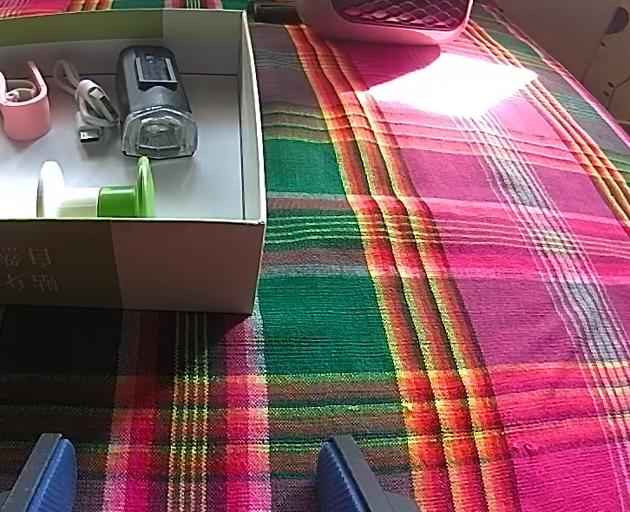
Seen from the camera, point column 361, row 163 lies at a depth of 0.214 m.
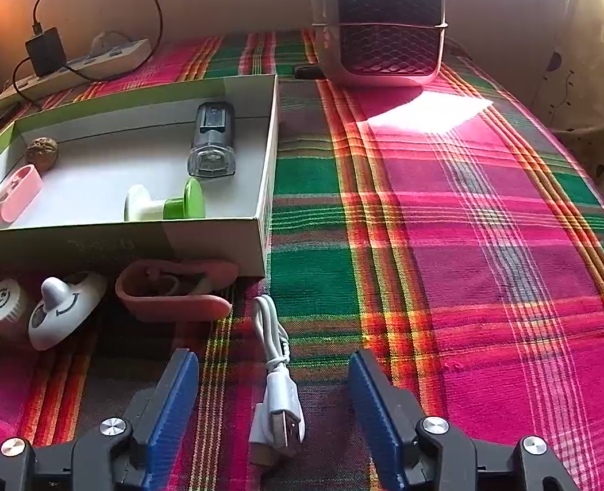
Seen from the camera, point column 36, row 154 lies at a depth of 0.205 m.
